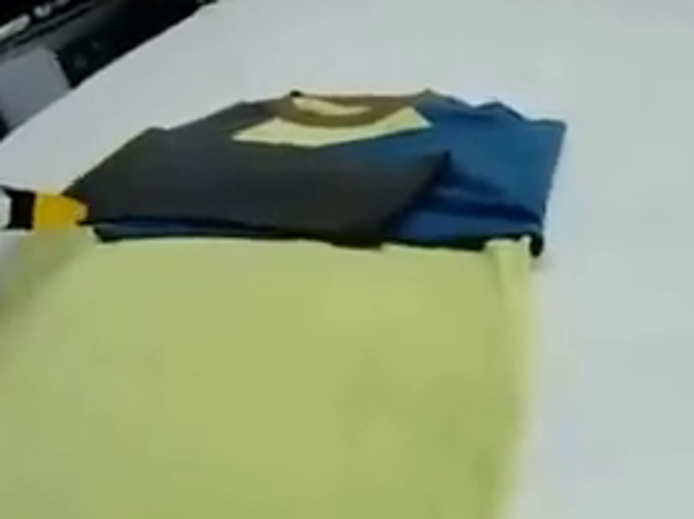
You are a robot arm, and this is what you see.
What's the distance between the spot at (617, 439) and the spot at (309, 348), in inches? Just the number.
5.4
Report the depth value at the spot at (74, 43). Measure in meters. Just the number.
1.960
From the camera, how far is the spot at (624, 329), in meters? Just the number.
0.220
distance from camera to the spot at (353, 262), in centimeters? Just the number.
28.6
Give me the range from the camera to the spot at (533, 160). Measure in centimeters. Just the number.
32.1
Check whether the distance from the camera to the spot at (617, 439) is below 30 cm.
Yep
